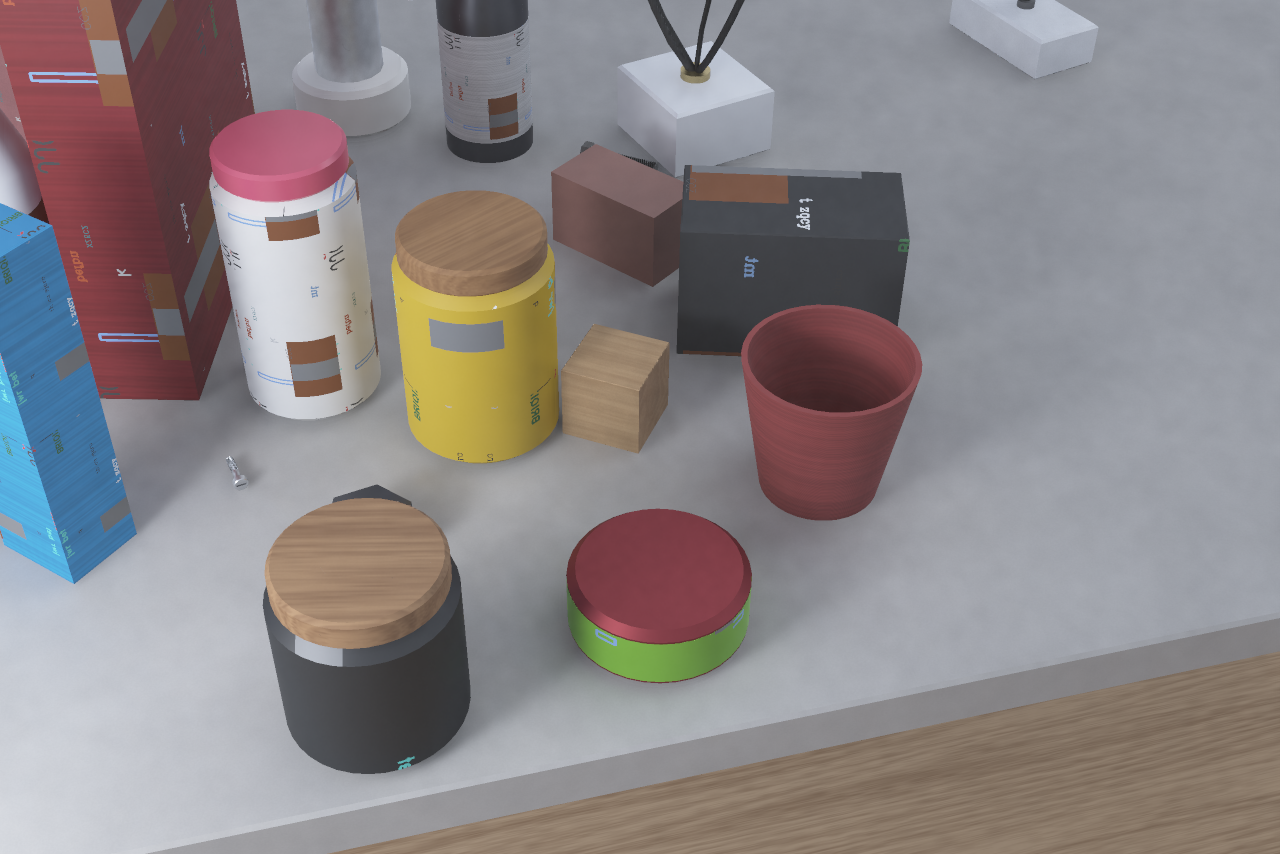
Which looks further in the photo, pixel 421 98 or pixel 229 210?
pixel 421 98

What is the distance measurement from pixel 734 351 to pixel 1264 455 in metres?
0.288

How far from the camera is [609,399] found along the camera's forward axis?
825 millimetres

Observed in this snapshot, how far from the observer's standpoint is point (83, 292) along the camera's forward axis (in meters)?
0.825

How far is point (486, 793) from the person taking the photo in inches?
27.14

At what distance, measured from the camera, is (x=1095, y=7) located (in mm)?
1240

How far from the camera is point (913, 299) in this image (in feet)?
3.112

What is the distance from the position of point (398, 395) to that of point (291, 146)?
0.159 metres

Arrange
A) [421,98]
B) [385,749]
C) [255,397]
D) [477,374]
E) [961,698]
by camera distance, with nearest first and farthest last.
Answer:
[385,749] → [961,698] → [477,374] → [255,397] → [421,98]

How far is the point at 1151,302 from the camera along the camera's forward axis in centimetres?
94.9

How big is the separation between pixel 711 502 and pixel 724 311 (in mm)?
124

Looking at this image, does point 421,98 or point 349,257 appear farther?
point 421,98

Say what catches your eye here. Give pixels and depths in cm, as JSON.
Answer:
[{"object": "box", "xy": [784, 248], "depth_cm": 85.6}]

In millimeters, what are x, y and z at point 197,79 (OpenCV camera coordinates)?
(-236, -186, 856)

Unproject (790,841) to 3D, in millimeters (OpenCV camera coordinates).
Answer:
(153, 420, 1624)

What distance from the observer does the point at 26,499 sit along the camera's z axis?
742 millimetres

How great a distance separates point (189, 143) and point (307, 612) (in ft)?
1.075

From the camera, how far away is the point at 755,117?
1.050m
